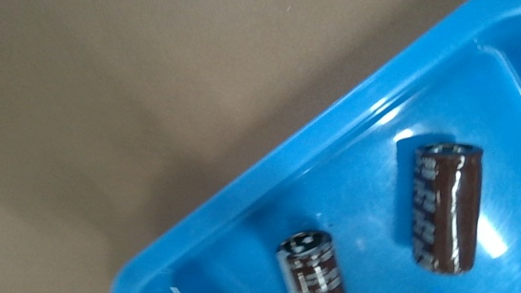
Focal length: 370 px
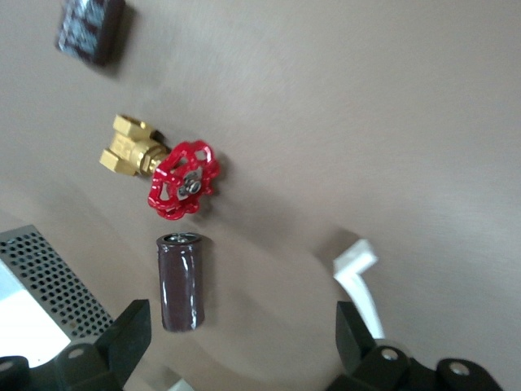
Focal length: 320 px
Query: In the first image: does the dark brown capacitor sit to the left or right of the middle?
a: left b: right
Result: b
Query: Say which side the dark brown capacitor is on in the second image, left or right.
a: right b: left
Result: b
